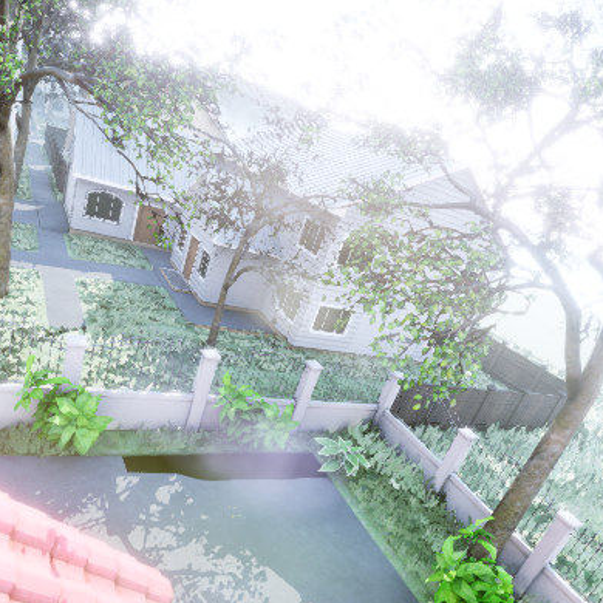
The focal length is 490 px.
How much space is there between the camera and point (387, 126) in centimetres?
1455

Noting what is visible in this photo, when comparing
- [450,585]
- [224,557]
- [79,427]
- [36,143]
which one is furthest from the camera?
[36,143]

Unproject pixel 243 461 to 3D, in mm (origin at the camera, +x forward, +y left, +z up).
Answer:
(12991, 1597, -4415)

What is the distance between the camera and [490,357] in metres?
28.1

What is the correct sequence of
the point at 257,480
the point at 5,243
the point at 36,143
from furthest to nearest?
the point at 36,143, the point at 5,243, the point at 257,480

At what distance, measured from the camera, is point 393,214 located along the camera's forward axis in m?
20.6

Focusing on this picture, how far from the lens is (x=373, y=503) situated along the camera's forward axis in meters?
13.0

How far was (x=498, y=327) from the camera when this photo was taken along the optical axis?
147 feet

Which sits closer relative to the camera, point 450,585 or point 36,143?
point 450,585

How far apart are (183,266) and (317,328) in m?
8.51

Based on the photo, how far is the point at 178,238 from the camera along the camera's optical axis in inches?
1066

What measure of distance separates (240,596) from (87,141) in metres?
24.7

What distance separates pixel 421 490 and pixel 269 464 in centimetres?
485

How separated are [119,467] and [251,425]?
139 inches

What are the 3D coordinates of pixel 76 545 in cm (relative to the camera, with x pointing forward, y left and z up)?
(408, 201, -218)

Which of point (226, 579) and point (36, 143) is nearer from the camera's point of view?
point (226, 579)

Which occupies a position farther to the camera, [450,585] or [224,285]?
[224,285]

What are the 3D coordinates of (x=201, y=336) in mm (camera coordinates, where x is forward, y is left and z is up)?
(19396, 3967, -1472)

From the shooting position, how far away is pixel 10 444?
1046 cm

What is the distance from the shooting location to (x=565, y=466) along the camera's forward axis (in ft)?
63.8

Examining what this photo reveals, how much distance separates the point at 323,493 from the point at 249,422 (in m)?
2.80

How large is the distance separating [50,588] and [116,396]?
29.5 ft

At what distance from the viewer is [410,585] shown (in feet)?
35.3
